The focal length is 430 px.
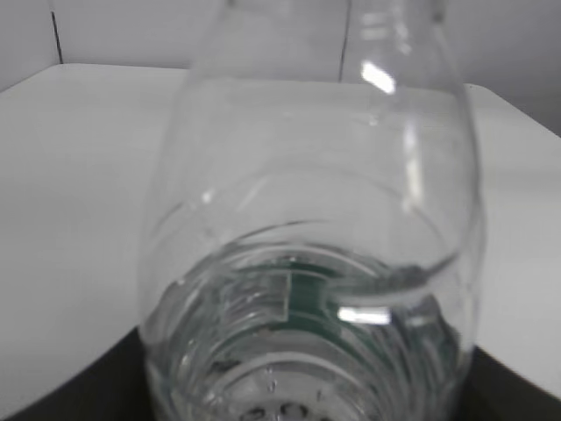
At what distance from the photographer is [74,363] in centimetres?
19.2

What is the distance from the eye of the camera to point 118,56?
61.2 cm

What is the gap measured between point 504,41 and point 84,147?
21.23 inches

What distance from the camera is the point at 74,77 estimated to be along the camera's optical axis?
1.807 ft

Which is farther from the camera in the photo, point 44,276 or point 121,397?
point 44,276

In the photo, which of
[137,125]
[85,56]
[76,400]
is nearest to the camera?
[76,400]

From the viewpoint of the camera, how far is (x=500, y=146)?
0.428 metres

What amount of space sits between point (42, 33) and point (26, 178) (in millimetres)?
319

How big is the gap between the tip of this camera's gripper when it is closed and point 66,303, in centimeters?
15.4

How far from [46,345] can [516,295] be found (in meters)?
0.244

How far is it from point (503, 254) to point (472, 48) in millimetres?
414

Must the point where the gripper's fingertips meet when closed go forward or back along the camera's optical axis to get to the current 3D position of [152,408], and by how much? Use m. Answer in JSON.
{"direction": "back", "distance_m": 0.033}

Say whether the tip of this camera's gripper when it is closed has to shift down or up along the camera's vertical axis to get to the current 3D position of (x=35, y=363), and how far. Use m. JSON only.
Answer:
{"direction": "down", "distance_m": 0.038}

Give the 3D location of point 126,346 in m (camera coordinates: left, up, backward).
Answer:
(0.032, -0.031, -0.090)

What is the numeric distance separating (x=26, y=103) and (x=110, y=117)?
0.326 feet

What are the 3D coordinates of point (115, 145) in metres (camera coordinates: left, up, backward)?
(0.149, 0.046, -0.390)

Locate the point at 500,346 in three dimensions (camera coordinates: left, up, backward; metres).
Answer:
(-0.107, -0.073, -0.211)

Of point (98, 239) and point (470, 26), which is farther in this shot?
point (470, 26)

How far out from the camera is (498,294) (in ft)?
0.801

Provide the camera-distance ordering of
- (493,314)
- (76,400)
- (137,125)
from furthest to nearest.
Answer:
(137,125) > (493,314) > (76,400)

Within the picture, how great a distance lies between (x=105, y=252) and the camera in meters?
0.260

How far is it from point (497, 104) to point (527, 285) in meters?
0.357

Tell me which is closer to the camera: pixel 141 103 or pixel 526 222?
pixel 526 222

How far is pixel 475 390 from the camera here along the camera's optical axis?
0.241 ft

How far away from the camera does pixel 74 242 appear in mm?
267

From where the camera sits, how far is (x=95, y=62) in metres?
0.615

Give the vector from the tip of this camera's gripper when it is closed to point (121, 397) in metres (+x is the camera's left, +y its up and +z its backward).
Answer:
(0.029, 0.001, 0.047)
